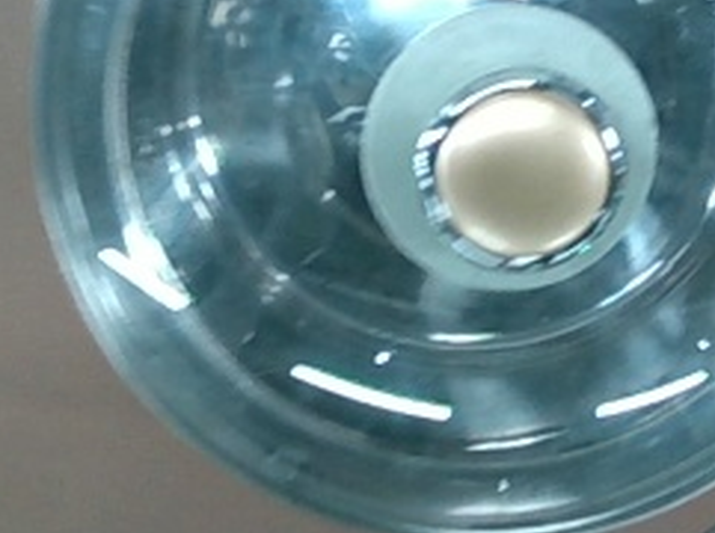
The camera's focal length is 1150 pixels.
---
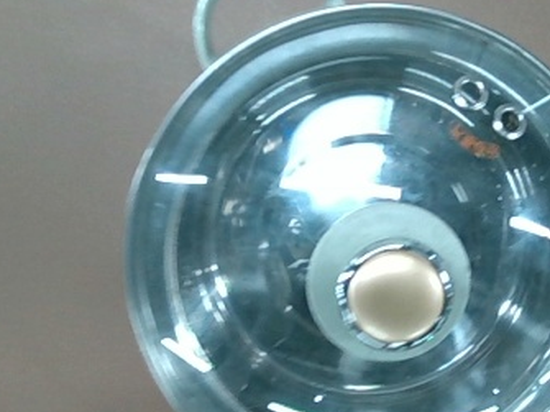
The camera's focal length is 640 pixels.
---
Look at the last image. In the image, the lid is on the right.
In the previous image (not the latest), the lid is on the right.
